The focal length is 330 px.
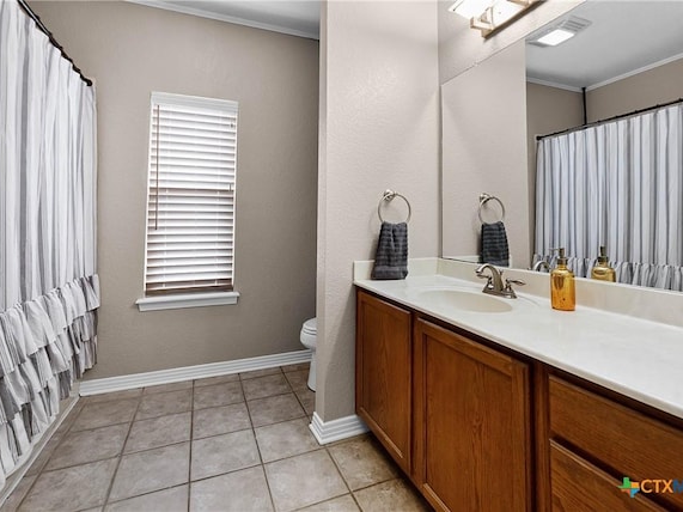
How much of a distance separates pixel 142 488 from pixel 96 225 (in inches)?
64.8

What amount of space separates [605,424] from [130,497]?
171 cm

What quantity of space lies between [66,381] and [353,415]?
5.12 feet

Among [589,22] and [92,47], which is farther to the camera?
[92,47]

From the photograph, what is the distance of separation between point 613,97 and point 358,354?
1520mm

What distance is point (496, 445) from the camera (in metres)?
0.93

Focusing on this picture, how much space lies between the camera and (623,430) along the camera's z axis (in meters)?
0.65

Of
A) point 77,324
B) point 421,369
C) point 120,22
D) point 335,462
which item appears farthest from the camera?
point 120,22

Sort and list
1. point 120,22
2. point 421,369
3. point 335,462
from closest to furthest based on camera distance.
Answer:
point 421,369
point 335,462
point 120,22

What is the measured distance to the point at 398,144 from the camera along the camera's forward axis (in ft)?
6.30

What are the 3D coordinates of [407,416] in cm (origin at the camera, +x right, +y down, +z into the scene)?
(27, 66, 136)

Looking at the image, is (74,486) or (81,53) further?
(81,53)

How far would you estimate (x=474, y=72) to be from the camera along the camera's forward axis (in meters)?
1.79

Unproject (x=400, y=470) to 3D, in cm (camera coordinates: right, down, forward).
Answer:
(27, 100, 156)

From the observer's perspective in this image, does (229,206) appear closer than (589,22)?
No

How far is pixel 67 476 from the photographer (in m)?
1.49

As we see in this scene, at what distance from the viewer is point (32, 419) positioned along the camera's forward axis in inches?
55.1

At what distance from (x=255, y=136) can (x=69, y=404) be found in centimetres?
219

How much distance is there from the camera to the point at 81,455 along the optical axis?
1633 millimetres

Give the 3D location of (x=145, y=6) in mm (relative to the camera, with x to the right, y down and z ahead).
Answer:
(-1373, -1745, 2321)

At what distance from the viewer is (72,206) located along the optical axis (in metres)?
1.85

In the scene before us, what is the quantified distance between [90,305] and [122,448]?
35.2 inches

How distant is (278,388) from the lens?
2356mm
